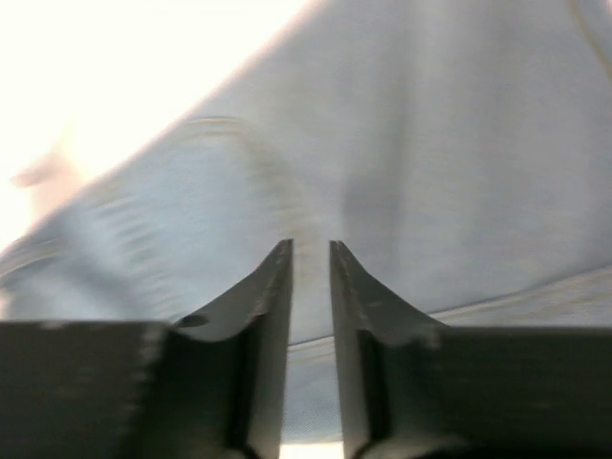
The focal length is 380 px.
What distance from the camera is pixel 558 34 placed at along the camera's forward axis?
0.661 feet

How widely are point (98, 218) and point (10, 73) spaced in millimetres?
190

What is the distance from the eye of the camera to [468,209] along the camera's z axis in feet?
0.699

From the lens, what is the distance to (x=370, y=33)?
0.774 feet

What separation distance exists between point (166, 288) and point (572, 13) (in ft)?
1.017

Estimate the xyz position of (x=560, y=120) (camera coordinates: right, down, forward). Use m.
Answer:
(0.141, -0.063, 0.200)

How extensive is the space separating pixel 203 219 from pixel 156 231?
0.042m

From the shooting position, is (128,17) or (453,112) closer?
(453,112)

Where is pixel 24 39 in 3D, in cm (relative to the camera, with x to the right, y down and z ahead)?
(-27.1, -18.4, 34.2)

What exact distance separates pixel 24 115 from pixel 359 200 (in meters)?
0.340

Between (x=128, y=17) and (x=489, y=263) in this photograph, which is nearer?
(x=489, y=263)

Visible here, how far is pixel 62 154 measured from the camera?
1.065 ft

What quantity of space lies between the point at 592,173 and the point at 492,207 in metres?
0.053

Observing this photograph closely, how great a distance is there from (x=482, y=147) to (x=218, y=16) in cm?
21.2

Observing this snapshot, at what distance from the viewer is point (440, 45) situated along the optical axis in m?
0.222

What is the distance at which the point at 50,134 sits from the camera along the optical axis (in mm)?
332

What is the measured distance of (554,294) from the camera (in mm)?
199

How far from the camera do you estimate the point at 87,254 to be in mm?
302

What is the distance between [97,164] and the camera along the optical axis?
306 millimetres

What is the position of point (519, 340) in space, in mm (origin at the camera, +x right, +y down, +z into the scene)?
(21, 11, 36)
